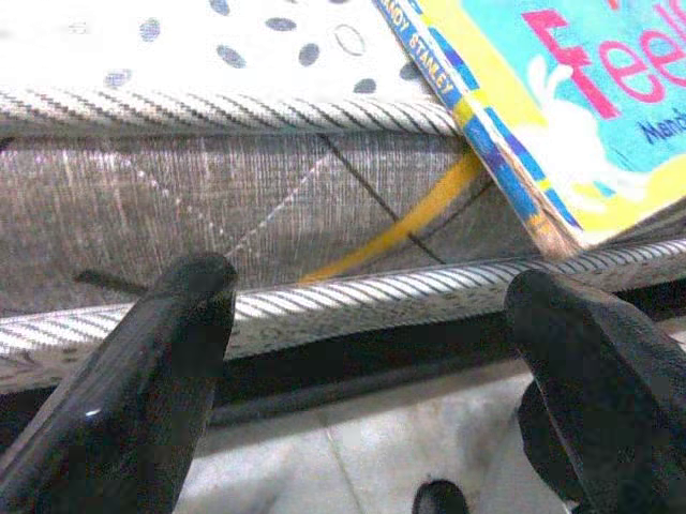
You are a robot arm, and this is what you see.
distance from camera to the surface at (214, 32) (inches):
4.7
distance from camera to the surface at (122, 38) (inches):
4.4
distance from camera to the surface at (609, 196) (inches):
5.1
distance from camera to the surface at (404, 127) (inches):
5.0
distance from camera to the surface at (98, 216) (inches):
4.4
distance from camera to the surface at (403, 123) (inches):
5.0
